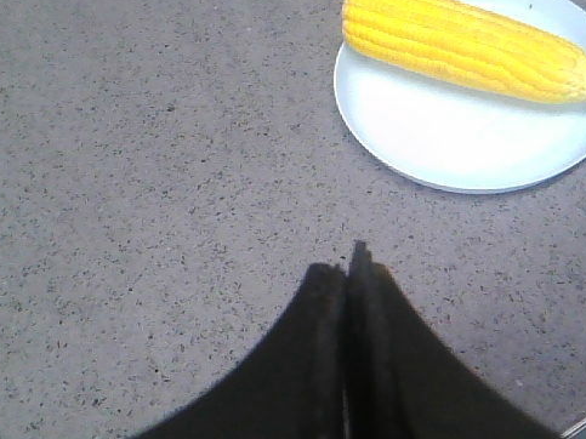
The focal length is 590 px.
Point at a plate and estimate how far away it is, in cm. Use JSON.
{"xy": [453, 137], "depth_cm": 37.9}
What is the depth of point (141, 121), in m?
0.416
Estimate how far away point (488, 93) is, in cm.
39.5
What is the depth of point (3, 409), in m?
0.314
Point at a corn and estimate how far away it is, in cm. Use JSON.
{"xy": [426, 33], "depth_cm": 36.8}
